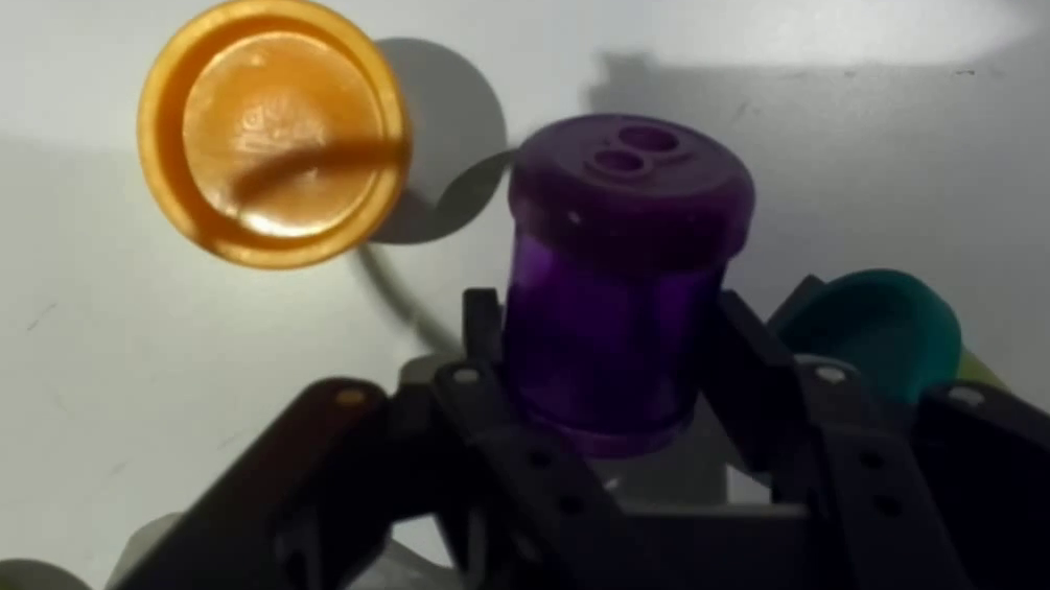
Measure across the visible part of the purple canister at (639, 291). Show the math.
Actual span ≈ 3.8 cm
Edge pixels: (513, 260), (710, 309)
Span in pixels = √((710 − 513)² + (309 − 260)²) = 203 px
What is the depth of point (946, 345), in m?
0.16
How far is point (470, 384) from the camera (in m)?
0.12
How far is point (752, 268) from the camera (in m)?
0.19
